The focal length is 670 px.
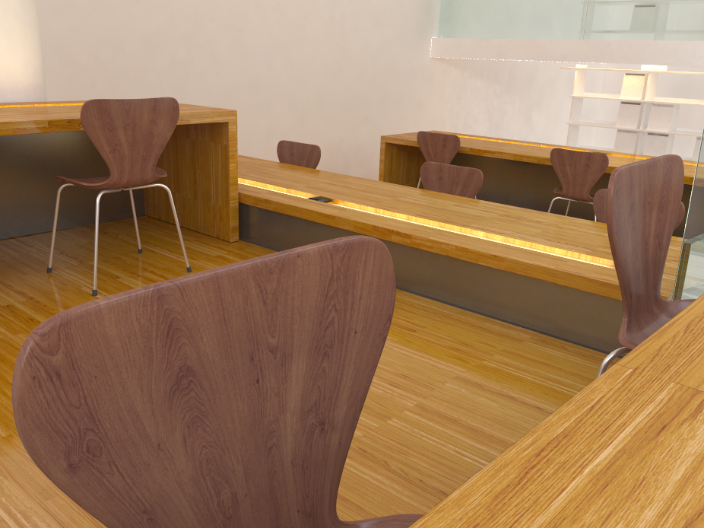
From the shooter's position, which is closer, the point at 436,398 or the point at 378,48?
the point at 436,398

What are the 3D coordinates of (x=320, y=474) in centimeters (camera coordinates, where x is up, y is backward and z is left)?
(-20, -66, 3)

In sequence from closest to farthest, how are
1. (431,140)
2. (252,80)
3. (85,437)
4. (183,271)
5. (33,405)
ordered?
1. (33,405)
2. (85,437)
3. (183,271)
4. (431,140)
5. (252,80)

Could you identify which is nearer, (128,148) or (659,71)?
(128,148)

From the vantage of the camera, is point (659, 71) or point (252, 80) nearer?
point (252, 80)

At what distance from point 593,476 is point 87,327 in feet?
1.16

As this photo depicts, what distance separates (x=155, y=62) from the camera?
17.8 feet

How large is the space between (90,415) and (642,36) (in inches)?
285

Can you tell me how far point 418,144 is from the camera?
5206mm

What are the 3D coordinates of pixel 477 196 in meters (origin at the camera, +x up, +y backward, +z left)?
(0.59, -5.90, -1.09)

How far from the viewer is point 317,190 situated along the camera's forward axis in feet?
10.7

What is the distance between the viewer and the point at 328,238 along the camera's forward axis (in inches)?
111

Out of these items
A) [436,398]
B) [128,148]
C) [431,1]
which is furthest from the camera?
[431,1]

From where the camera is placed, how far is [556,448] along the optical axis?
1.57 ft

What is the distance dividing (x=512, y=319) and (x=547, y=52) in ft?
18.5

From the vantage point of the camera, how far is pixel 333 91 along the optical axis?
23.0 ft

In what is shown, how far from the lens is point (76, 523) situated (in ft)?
4.17

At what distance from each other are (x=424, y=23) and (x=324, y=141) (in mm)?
2081

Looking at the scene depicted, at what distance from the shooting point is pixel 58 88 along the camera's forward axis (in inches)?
192

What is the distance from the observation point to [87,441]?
18.5 inches

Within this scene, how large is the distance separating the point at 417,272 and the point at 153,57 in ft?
12.5

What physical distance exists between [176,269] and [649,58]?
5570mm

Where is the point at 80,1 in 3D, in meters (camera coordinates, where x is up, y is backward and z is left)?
(1.91, -4.86, 1.98)
